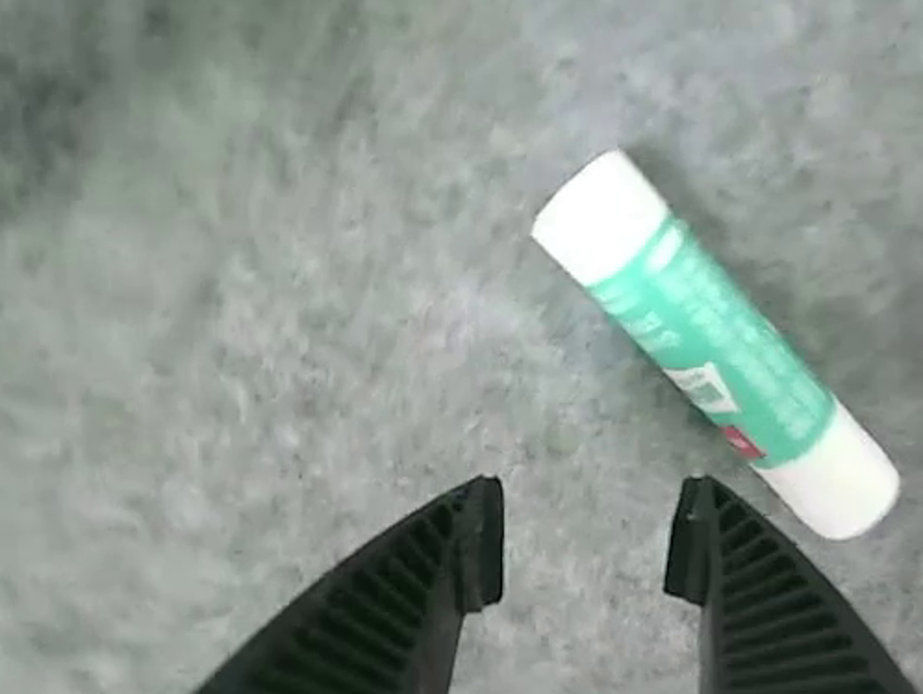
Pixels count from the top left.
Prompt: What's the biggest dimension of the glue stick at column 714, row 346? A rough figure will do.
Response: about 9 cm

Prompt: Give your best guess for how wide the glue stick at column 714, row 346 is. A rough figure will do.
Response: about 2 cm

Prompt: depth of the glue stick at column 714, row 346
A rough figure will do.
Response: about 15 cm

